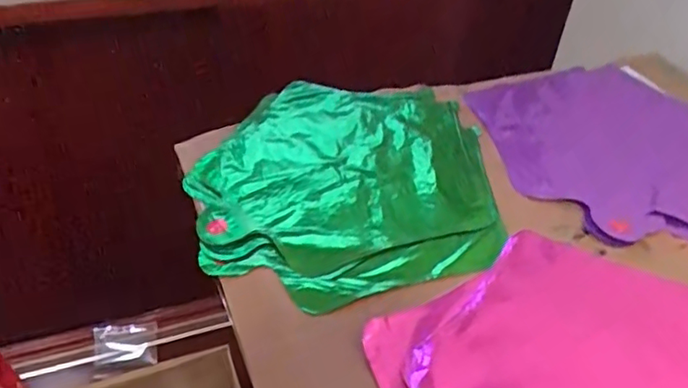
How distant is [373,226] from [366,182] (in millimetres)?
51

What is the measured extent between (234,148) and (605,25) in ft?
2.488

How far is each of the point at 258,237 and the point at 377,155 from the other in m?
0.146

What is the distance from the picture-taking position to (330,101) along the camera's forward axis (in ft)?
1.869

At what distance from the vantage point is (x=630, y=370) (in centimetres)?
36.0

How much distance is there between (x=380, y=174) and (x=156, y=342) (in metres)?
0.906

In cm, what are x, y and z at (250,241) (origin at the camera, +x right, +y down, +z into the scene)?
(-6.9, 3.5, 42.6)

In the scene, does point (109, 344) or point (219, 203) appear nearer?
point (219, 203)

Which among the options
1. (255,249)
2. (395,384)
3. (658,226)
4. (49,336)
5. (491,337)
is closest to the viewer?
(395,384)

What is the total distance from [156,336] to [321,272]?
0.931 metres

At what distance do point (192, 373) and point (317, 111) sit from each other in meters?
0.490

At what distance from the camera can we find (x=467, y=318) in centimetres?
39.0

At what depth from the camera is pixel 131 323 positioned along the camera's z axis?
1.209 metres

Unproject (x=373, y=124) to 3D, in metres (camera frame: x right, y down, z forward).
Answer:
(0.029, -0.067, 0.561)

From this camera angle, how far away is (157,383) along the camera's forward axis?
0.843 meters

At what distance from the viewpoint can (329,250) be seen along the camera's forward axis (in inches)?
16.67

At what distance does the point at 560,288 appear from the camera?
40.9cm

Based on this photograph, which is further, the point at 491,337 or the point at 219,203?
the point at 219,203

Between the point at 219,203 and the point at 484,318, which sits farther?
the point at 219,203

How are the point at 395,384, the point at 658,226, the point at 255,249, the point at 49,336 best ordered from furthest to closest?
the point at 49,336
the point at 658,226
the point at 255,249
the point at 395,384

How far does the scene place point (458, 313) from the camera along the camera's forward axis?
0.393 meters

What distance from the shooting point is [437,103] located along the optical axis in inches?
23.51

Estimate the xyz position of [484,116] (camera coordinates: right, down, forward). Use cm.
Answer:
(13.9, -7.6, 57.2)
